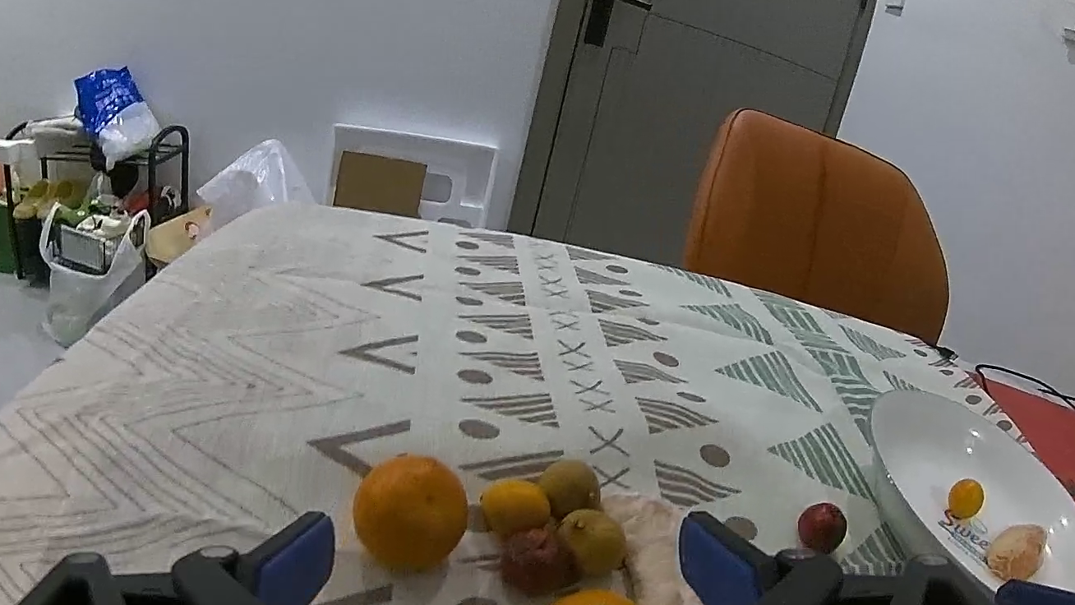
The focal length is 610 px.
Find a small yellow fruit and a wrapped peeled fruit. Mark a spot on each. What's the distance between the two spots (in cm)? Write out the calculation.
Small yellow fruit: at (514, 505), depth ≈ 23.6 cm
Wrapped peeled fruit: at (660, 570), depth ≈ 22.9 cm
Difference across the image ≈ 6.4 cm
Depth difference = 23.6 − 22.9 = 0.7 cm
Total distance = √(difference across the image² + depth difference²) = √(6.4² + 0.7²) = 6.4 cm
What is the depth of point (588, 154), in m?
1.628
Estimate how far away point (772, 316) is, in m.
0.494
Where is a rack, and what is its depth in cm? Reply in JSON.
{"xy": [97, 196], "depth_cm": 143.2}
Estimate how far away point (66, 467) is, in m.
0.207
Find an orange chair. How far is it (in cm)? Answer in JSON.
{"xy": [816, 221], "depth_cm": 78.4}
